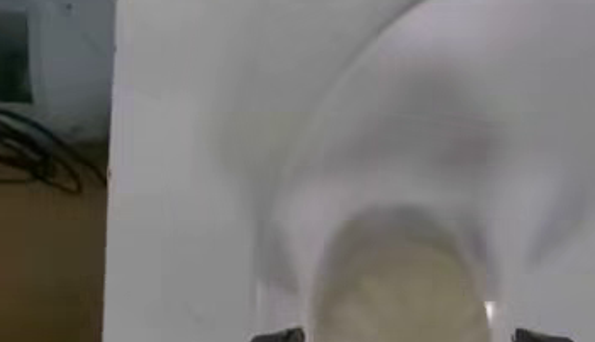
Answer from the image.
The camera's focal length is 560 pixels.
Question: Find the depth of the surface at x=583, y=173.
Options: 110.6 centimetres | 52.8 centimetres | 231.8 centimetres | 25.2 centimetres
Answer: 25.2 centimetres

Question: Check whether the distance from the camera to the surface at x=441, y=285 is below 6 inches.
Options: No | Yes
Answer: No

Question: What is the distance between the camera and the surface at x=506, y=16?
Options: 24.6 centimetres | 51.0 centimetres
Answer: 24.6 centimetres

